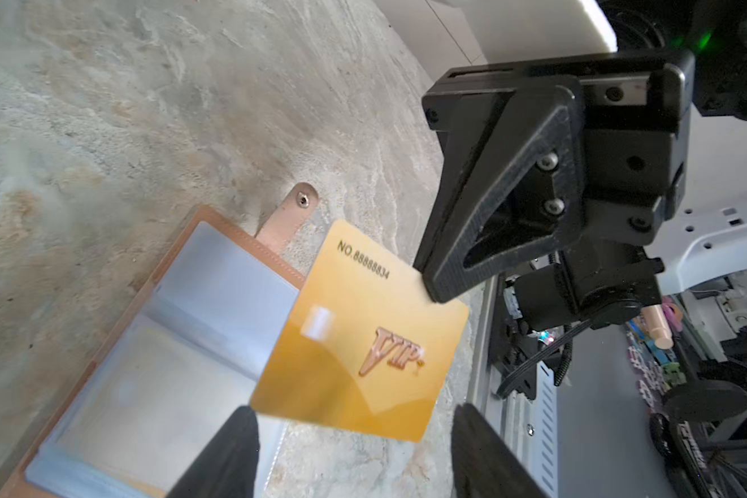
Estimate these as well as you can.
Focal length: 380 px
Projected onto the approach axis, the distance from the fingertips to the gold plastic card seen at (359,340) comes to 0.029 meters.
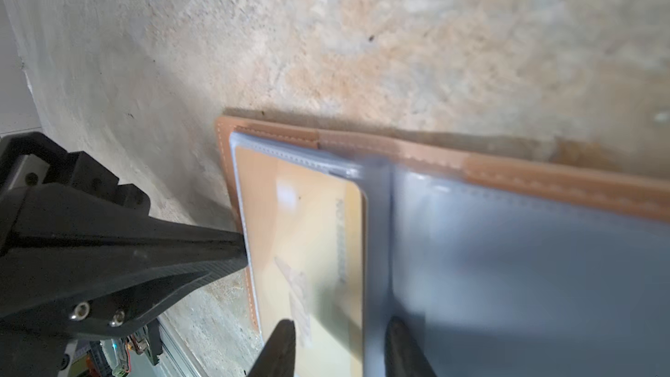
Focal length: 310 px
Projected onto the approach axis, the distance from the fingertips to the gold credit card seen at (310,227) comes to 0.015 meters.
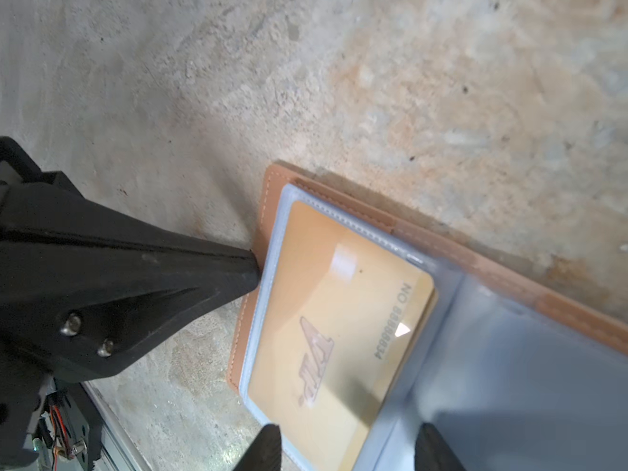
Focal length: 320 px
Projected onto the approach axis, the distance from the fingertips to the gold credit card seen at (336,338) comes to 0.022 meters.
